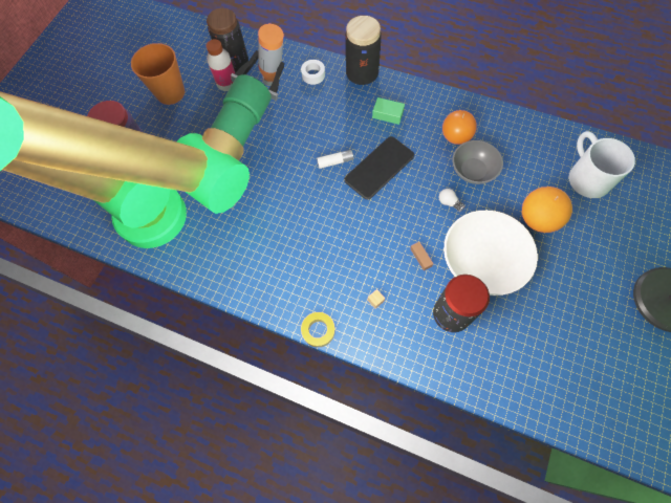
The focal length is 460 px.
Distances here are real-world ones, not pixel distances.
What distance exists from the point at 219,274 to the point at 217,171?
0.627ft

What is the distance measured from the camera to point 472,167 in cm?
90.1

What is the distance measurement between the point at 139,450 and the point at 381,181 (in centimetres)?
109.8

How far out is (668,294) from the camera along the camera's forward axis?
78.0 centimetres

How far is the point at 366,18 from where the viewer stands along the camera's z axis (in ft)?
2.940

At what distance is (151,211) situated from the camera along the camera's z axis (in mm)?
787

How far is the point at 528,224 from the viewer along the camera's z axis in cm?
82.7

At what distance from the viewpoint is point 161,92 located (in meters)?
0.947

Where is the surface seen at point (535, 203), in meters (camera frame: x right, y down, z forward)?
(0.346, -0.083, 0.800)

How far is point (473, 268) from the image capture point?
0.824 metres

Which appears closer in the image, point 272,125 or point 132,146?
point 132,146

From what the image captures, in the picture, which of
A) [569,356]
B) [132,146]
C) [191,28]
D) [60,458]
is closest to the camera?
[132,146]

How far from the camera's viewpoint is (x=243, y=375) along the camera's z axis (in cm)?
60.6

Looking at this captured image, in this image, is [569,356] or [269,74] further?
[269,74]

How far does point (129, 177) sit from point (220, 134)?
19.1 centimetres

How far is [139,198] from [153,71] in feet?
1.242

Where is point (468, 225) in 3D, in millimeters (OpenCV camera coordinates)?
(240, -46, 835)
